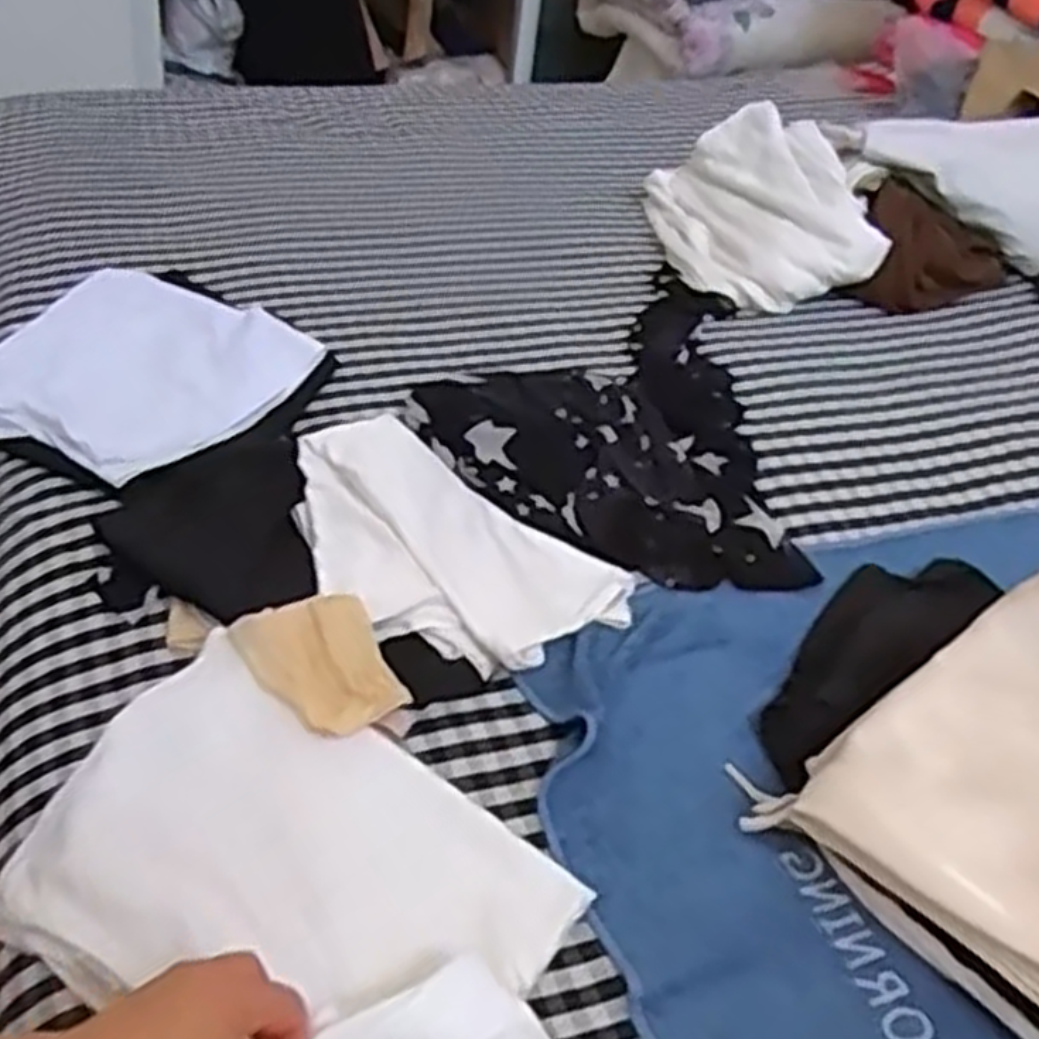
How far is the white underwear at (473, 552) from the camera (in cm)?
86.5
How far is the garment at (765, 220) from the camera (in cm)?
138.7
